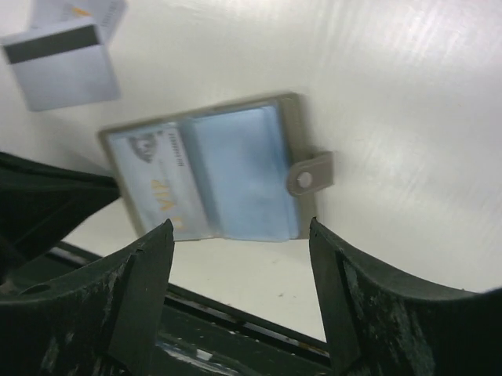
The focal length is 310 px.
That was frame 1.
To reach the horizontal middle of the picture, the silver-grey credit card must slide right.
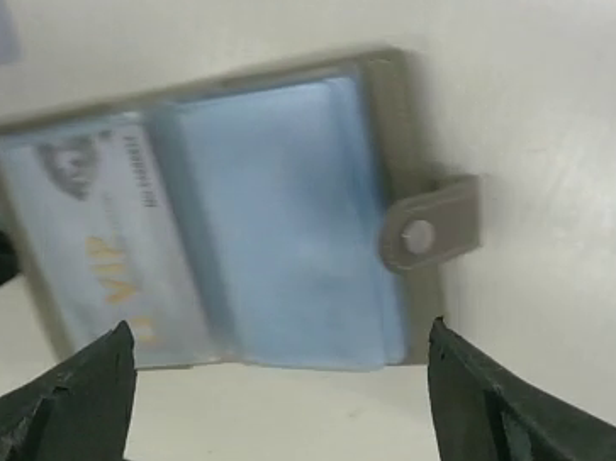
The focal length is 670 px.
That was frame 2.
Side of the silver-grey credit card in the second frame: left.
